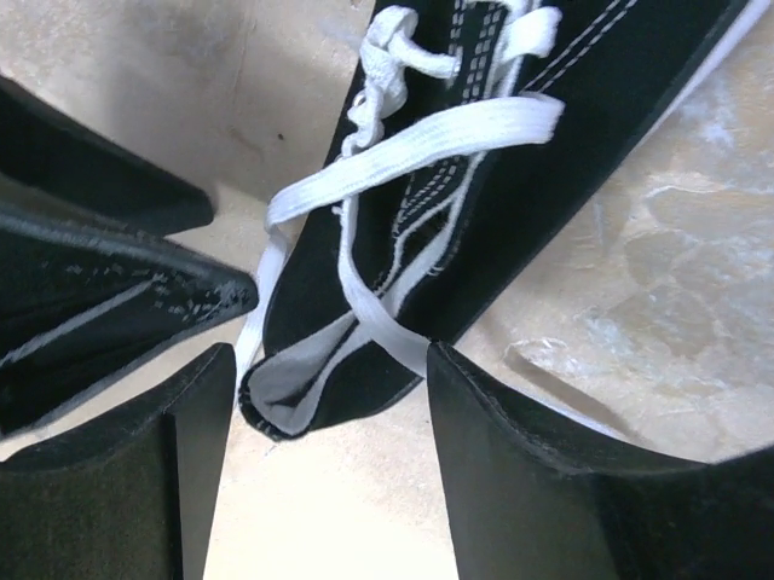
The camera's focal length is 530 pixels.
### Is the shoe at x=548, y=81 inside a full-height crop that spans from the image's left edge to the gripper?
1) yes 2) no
2

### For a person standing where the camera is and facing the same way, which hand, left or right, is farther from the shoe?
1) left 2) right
1

